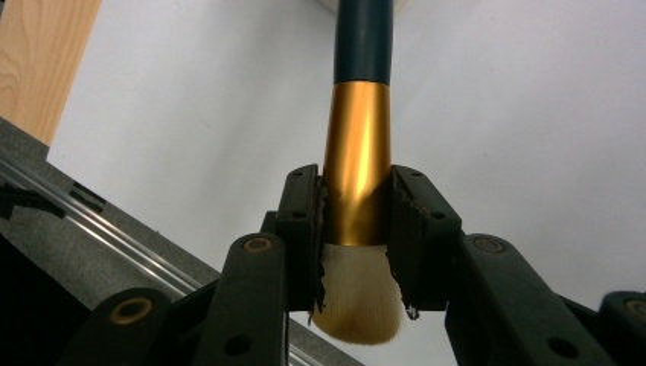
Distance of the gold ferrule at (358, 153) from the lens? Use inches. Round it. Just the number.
4

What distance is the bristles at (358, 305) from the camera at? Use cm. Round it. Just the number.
9

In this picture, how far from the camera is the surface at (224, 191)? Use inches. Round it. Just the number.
12

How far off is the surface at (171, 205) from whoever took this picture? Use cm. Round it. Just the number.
31

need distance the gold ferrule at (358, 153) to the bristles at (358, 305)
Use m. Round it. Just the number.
0.04

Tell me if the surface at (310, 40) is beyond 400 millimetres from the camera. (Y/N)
N

